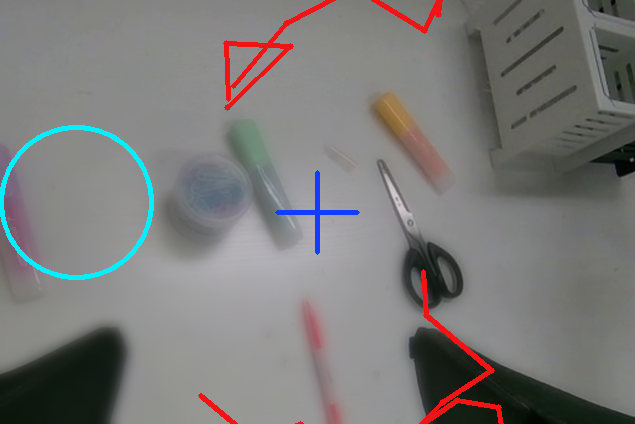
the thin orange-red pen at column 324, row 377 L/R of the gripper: Right.
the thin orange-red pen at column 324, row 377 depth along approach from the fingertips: 11.9 centimetres.
